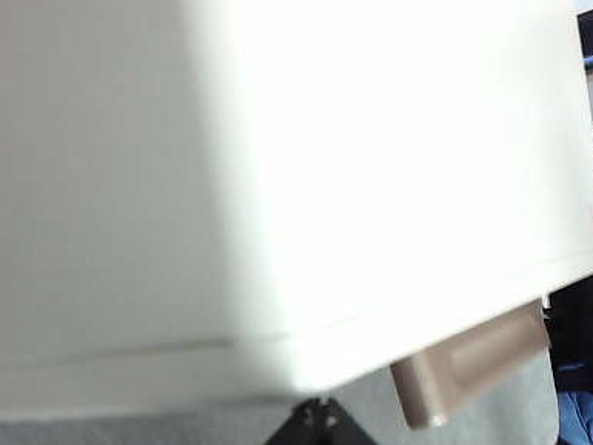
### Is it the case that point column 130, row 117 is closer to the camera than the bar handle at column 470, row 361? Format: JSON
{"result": true}

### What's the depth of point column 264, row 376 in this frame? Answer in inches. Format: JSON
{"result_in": 4.9}

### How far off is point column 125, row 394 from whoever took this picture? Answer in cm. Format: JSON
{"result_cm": 13.4}

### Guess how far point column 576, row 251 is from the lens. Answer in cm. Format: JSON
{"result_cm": 31.8}

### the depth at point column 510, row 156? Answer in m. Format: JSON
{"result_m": 0.252}

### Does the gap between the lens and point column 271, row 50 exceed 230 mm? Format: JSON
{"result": false}

